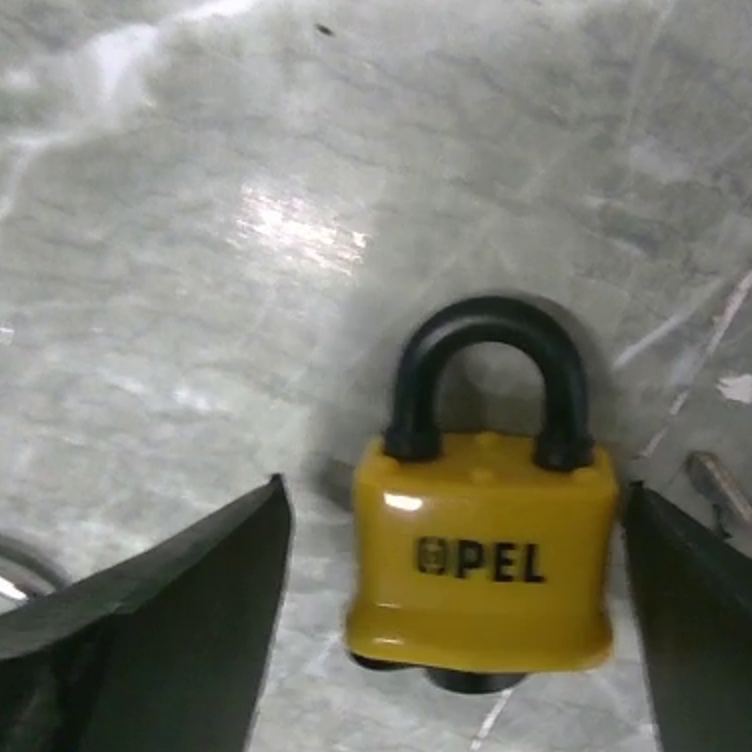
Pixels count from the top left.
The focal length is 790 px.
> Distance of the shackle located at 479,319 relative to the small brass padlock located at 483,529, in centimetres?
roughly 3.4 cm
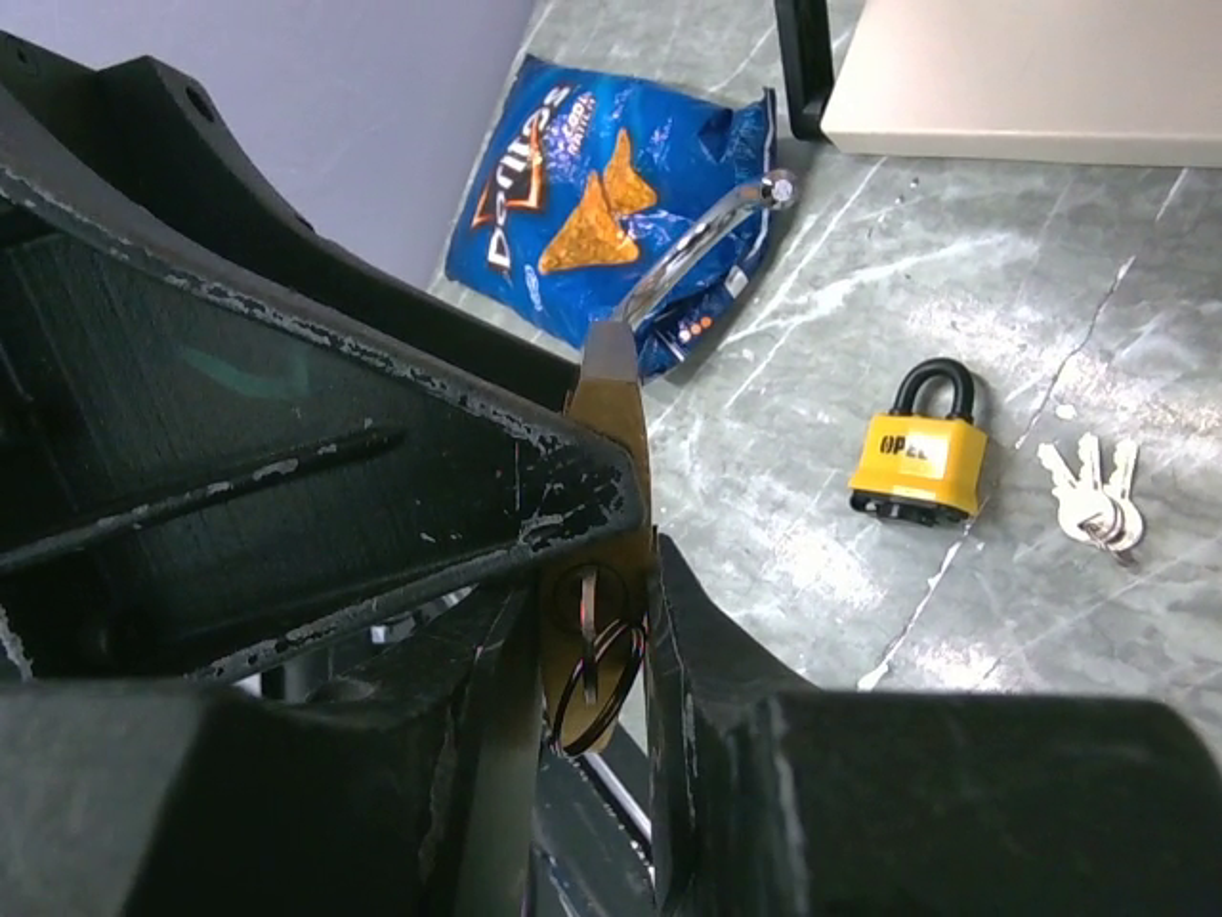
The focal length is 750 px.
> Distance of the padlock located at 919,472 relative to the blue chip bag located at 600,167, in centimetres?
roughly 27.9 cm
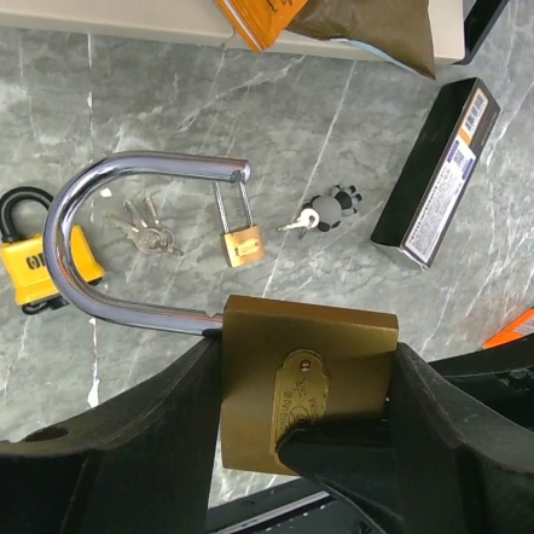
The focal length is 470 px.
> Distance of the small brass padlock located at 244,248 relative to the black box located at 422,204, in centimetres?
roughly 17.0 cm
